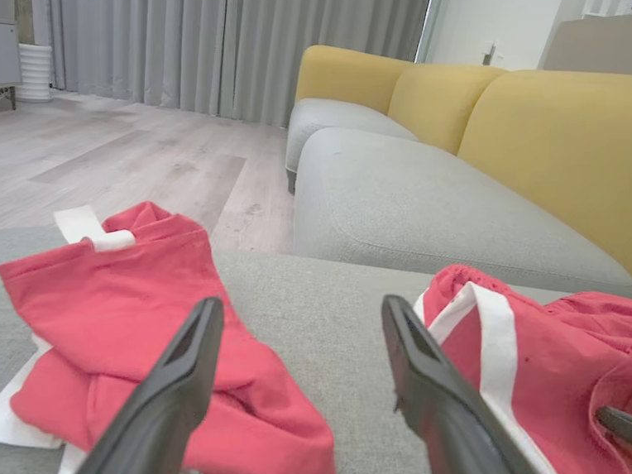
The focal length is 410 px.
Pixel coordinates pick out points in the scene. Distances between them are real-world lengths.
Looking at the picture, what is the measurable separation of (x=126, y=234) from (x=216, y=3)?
11.628 feet

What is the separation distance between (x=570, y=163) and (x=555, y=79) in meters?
0.340

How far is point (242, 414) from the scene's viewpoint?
170 mm

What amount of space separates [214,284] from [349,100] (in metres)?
2.649

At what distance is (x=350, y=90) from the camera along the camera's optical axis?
2.722 m

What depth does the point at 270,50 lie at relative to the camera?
338.3cm

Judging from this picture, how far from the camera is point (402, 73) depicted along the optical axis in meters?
2.646

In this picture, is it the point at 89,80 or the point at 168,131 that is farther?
the point at 89,80

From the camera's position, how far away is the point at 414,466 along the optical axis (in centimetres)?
20.1

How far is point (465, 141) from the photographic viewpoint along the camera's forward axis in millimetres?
1605

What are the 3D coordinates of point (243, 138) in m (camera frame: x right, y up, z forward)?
(-0.497, 0.671, 2.841)

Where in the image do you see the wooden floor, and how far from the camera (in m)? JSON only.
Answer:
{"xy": [17, 160], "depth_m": 1.622}

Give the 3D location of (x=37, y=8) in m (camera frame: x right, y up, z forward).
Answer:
(-2.110, 1.738, 3.077)

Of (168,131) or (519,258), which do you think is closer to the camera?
(519,258)

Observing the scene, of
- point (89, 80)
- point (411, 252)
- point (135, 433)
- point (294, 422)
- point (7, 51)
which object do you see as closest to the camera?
point (135, 433)

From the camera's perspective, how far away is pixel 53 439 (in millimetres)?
173

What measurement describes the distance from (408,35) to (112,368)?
3.732m

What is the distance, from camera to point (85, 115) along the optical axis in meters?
2.610
